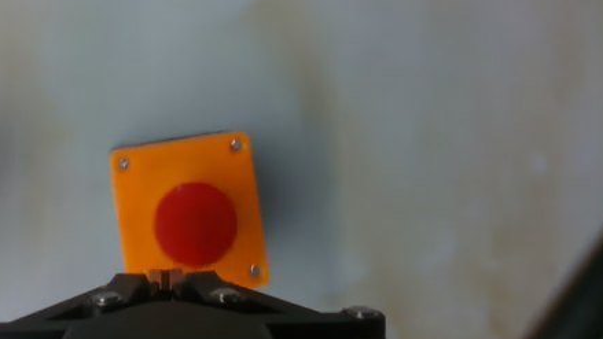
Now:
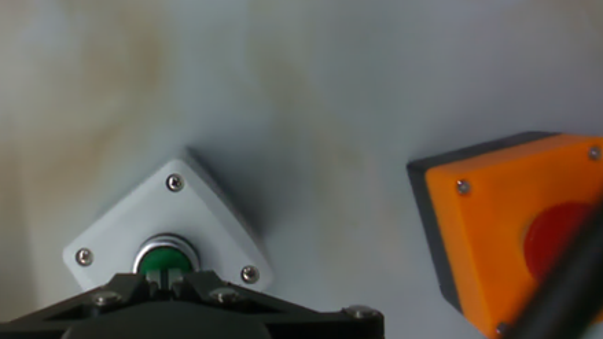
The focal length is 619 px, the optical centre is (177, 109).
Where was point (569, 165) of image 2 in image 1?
[212, 154]
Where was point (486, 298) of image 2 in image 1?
[128, 264]
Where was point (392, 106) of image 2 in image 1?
[105, 95]
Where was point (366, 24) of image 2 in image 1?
[91, 18]
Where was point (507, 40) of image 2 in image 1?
[211, 50]
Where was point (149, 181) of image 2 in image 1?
out of view
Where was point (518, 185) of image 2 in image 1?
[167, 167]
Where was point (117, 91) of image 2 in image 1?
out of view
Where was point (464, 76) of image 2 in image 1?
[171, 76]
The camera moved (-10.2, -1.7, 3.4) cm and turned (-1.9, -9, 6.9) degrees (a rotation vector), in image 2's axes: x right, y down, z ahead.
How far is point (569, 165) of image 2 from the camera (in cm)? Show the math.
Same point in image 1: (212, 154)
Lens distortion: small
Corrected for the turn = (212, 154) rotated by (1.9, 9, -6.9) degrees = (315, 124)
Disparity in x = 315 - 569 = -254 px
Pixels from centre = 315 - 177 = 138 px
Depth = (focal length * move right - pixels from centre * move ahead) / disparity = (619 * (-10.2) - 138 * 3.4) / (-254) = (-6313.8 - 469.2) / (-254) = -6783 / (-254) = 26.7 cm
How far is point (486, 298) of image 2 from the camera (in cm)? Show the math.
Same point in image 1: (128, 264)
Lens distortion: small
Corrected for the turn = (128, 264) rotated by (1.9, 9, -6.9) degrees = (243, 242)
Disparity in x = 243 - 486 = -243 px
Pixels from centre = 243 - 177 = 66 px
Depth = (focal length * move right - pixels from centre * move ahead) / disparity = (619 * (-10.2) - 66 * 3.4) / (-243) = (-6313.8 - 224.4) / (-243) = -6538.2 / (-243) = 26.9 cm
